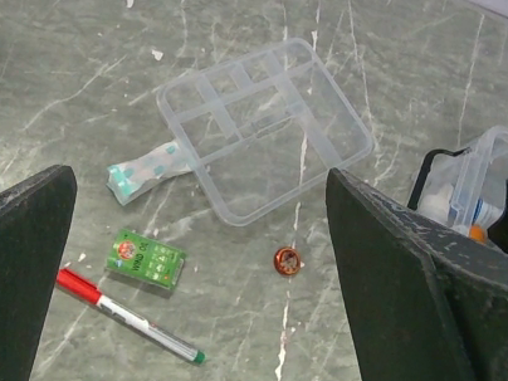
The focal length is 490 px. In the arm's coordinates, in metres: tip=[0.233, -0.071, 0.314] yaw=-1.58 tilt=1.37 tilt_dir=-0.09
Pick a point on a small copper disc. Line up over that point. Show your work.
Small copper disc: pixel (286, 259)
Spot straight below the gripper: (97, 303)
Error right in the image ≈ 0.171 m
Error up in the image ≈ 0.049 m
Image right, in the arm's axes = (cos(yaw), sin(yaw)) = (cos(-1.58), sin(-1.58)) = (-0.009, -1.000)
Image up, in the arm's axes = (-sin(yaw), cos(yaw)) = (1.000, -0.009)
Move = error right · image right + error up · image up = 0.171 · (-0.009, -1.000) + 0.049 · (1.000, -0.009) = (0.047, -0.171) m
New position = tip + move = (0.233, -0.071) + (0.047, -0.171) = (0.280, -0.242) m
Distance to move = √(0.047² + (-0.171)²) = 0.177 m
Lined up before the move (within 0.02 m)? 0.177 ≥ 0.02, so no
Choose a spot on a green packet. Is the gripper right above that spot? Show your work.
Green packet: pixel (140, 257)
Spot straight below the gripper: (97, 303)
Error right in the image ≈ 0.029 m
Error up in the image ≈ 0.036 m
Image right, in the arm's axes = (cos(yaw), sin(yaw)) = (cos(-1.58), sin(-1.58)) = (-0.009, -1.000)
Image up, in the arm's axes = (-sin(yaw), cos(yaw)) = (1.000, -0.009)
Move = error right · image right + error up · image up = 0.029 · (-0.009, -1.000) + 0.036 · (1.000, -0.009) = (0.036, -0.029) m
New position = tip + move = (0.233, -0.071) + (0.036, -0.029) = (0.269, -0.100) m
Distance to move = √(0.036² + (-0.029)²) = 0.046 m
Lined up (within 0.02 m)? 0.046 ≥ 0.02, so no
